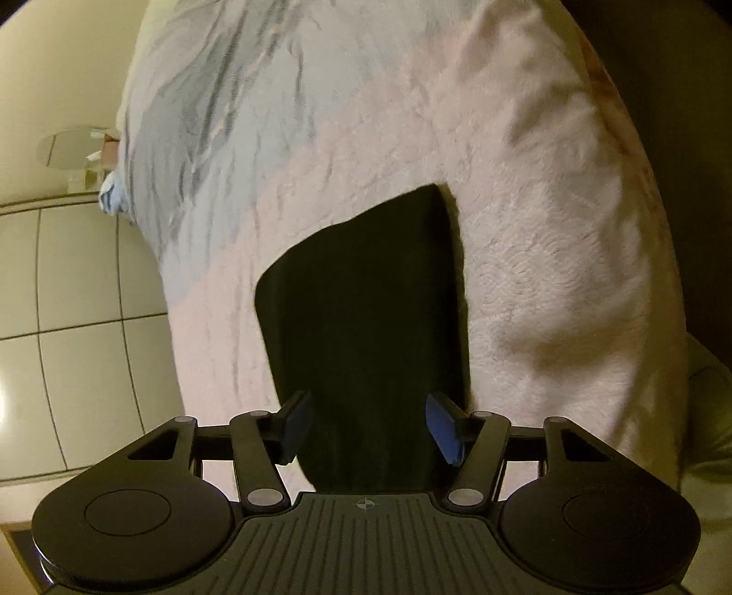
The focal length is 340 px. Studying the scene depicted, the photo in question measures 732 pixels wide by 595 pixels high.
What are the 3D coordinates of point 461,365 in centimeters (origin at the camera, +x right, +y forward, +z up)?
(6.8, 24.6, -3.5)

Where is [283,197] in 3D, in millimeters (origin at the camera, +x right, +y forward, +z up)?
(-114, 425, 160)

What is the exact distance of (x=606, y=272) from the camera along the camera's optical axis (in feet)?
0.54

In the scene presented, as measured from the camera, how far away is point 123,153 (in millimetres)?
869

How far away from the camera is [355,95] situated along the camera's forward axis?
0.30 metres

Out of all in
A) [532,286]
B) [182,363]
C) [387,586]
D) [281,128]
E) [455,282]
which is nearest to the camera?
[387,586]

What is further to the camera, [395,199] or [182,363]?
[182,363]

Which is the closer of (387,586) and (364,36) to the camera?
(387,586)

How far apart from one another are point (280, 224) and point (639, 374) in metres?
0.43

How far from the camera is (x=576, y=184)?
170mm

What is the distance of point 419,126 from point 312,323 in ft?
0.74

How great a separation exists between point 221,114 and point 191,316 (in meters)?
0.56

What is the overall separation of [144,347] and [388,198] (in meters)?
2.12

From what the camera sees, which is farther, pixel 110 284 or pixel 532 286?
pixel 110 284

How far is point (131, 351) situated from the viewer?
5.756 ft

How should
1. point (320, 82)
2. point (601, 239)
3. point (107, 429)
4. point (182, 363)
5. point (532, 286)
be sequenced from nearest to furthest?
point (601, 239) → point (532, 286) → point (320, 82) → point (182, 363) → point (107, 429)

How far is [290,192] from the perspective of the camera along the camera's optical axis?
40.9 cm

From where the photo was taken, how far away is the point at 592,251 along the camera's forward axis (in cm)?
16.9

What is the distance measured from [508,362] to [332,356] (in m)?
0.19

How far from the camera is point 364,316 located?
1.013 feet

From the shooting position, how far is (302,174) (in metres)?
0.39

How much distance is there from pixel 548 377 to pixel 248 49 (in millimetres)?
716

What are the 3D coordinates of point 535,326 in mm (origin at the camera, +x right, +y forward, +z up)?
(105, 200, -5)
